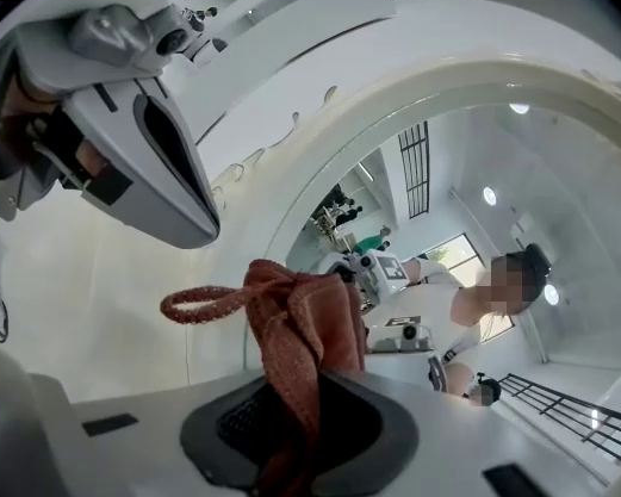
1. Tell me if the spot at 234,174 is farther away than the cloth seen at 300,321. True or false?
True.
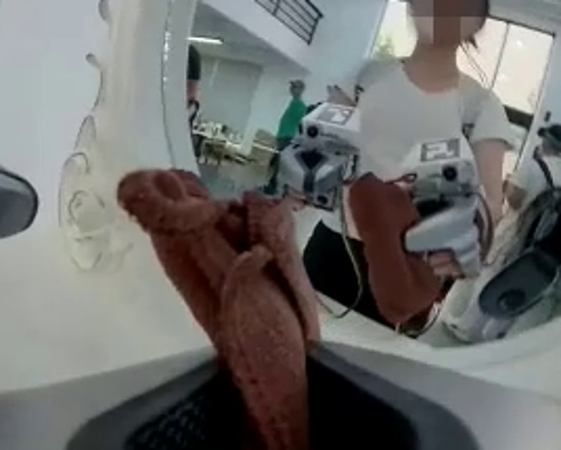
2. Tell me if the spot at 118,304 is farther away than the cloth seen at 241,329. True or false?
True.
